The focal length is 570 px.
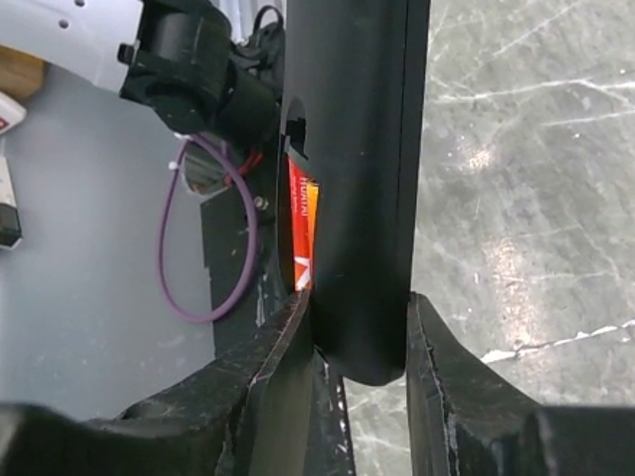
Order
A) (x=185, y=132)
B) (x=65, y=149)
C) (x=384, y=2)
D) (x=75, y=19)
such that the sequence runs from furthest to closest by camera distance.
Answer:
(x=65, y=149), (x=185, y=132), (x=75, y=19), (x=384, y=2)

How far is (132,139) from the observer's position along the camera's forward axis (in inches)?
25.64

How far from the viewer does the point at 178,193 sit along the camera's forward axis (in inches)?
22.68

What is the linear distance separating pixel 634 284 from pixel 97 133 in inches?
23.83

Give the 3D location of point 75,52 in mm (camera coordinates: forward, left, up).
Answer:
(396, 160, 124)

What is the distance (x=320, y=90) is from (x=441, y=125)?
32.1 cm

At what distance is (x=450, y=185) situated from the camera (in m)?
0.401

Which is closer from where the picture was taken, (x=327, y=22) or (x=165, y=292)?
(x=327, y=22)

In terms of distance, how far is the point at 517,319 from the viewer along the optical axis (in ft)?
1.141

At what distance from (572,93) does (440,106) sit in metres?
0.098

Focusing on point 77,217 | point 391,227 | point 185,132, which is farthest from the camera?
point 77,217

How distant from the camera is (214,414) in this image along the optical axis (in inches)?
2.92

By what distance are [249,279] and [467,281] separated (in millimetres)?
186

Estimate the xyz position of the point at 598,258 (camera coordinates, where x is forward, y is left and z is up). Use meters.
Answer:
(0.327, -0.169, -0.012)

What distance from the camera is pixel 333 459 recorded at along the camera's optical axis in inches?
15.74

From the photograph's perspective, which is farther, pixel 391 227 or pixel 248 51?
pixel 248 51

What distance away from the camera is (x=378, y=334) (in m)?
0.135

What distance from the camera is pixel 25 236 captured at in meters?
0.736

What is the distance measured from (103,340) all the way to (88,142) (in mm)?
251

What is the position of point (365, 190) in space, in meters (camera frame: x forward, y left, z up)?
(0.117, -0.010, 0.010)

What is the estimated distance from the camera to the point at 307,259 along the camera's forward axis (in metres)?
0.140

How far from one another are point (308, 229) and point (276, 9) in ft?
1.581

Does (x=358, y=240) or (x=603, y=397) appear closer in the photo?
(x=358, y=240)
